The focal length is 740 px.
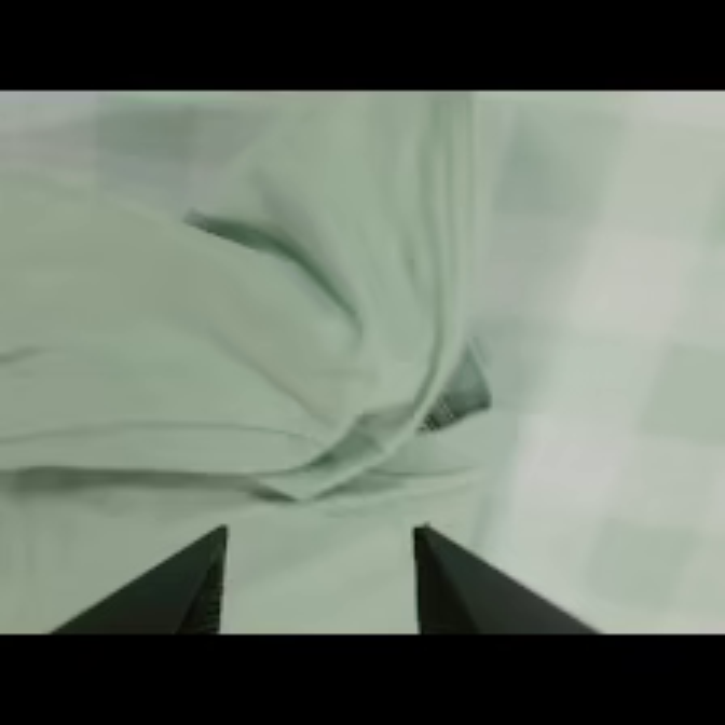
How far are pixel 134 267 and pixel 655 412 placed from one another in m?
0.225

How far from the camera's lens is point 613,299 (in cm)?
29.7

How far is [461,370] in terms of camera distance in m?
0.311

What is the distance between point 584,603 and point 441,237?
176 mm

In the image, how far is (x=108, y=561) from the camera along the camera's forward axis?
1.163 ft

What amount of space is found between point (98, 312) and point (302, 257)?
0.091 m

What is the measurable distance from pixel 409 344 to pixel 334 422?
0.046 m

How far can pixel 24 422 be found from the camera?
33.7 cm

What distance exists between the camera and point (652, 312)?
298 millimetres

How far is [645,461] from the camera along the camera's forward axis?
31.4 centimetres

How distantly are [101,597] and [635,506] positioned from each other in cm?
24.9

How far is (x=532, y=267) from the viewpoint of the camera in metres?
0.296

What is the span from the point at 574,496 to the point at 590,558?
31 mm

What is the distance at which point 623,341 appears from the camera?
302 mm

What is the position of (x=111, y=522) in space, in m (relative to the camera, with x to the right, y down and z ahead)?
(-0.095, 0.056, 0.349)

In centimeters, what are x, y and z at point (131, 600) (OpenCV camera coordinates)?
(-3.6, 3.8, 14.4)

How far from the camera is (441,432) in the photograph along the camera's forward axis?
1.046 feet

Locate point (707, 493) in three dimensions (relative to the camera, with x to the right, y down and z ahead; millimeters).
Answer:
(166, 38, 315)
